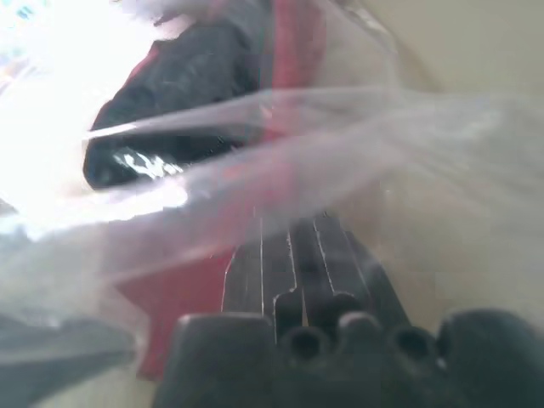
farther from viewpoint the point at column 33, row 350 vs the point at column 348, row 365: The point at column 33, row 350
depth reading for the point at column 107, row 364: 5 inches
camera depth of the point at column 343, row 269: 3 inches
